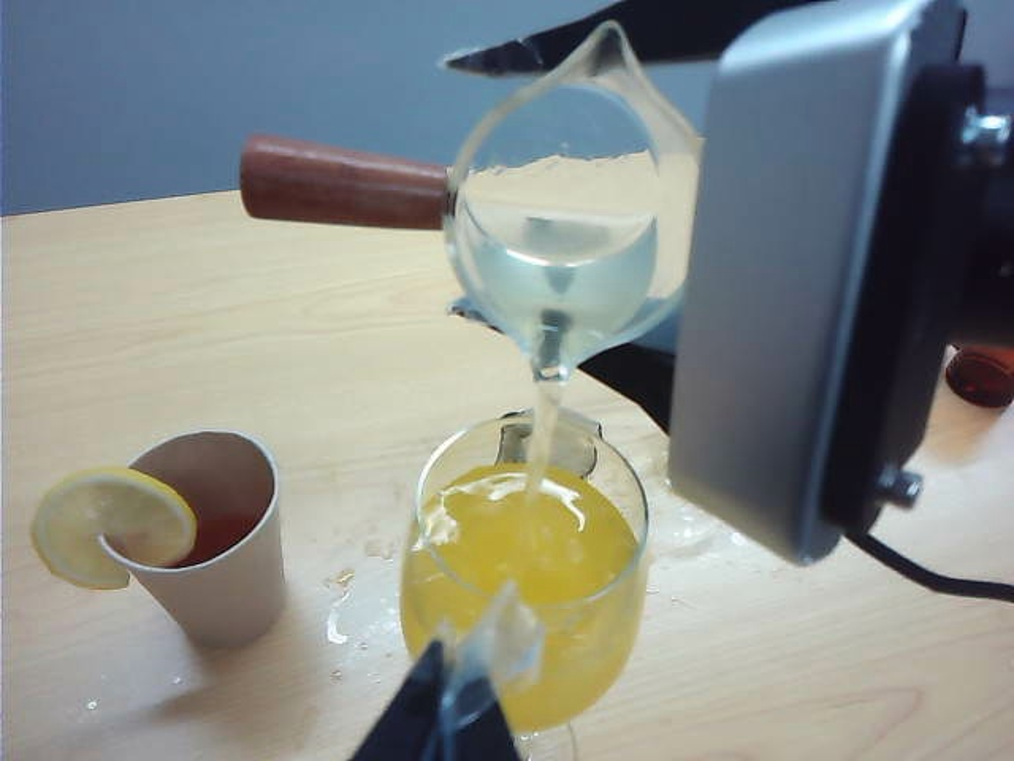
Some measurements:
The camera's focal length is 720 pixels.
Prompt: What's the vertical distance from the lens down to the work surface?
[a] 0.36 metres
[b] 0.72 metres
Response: [a]

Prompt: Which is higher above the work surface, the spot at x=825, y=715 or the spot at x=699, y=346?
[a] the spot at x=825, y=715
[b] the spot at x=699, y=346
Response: [b]

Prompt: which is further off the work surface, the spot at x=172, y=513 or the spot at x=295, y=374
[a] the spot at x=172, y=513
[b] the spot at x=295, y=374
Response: [a]

